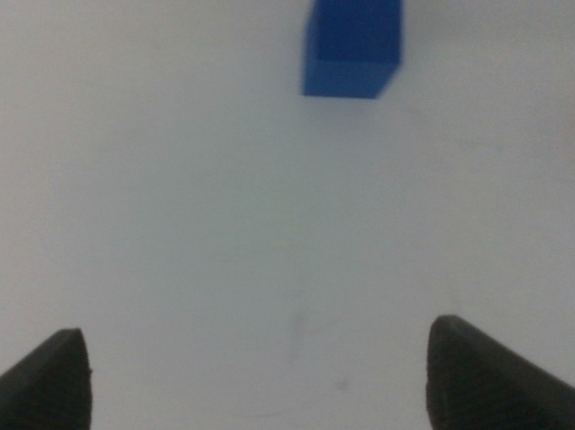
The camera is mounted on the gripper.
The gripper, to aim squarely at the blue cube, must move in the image up.
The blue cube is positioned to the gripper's right.
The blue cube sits 30.9 cm from the camera.
